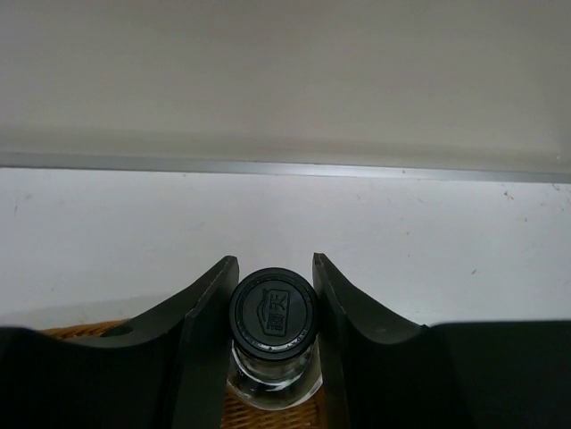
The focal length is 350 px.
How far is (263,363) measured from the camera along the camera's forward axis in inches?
4.25

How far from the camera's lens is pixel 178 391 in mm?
69

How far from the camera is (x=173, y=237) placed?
463 mm

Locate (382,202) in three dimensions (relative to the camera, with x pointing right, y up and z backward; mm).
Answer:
(136, 22, -500)

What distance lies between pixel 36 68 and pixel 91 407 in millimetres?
445

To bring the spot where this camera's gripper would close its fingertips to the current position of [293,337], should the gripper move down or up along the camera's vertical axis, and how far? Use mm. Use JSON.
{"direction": "down", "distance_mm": 18}

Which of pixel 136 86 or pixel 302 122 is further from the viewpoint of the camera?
pixel 302 122

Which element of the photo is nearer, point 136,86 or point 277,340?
point 277,340

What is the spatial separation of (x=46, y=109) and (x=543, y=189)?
0.696 metres

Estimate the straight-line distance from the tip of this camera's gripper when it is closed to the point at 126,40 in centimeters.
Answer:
30.8

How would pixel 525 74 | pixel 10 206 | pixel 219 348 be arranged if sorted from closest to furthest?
pixel 219 348 < pixel 525 74 < pixel 10 206

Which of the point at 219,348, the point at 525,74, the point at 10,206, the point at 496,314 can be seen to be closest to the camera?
the point at 219,348

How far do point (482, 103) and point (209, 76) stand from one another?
0.318 meters

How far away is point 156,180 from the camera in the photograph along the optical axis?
0.499 m

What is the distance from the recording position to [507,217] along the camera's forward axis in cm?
49.9

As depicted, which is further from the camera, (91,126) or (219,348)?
(91,126)

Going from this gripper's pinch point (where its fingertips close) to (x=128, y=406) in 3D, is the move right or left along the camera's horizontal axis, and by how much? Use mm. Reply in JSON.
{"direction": "left", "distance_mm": 20}

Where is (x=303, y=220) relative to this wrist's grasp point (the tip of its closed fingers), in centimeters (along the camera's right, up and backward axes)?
(2.8, 1.6, -33.4)

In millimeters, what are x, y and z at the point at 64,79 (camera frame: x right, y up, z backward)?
(-246, 152, -384)

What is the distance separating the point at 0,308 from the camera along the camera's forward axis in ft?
1.361

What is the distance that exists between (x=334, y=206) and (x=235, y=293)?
391mm

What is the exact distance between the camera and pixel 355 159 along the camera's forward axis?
0.525 m

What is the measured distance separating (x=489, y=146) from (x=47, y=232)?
0.615 meters

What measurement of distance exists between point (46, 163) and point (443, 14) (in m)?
0.536

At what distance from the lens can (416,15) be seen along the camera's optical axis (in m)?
0.312

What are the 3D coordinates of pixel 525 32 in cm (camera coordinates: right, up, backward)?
(22.4, 17.3, -32.6)

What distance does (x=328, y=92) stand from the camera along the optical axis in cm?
40.0
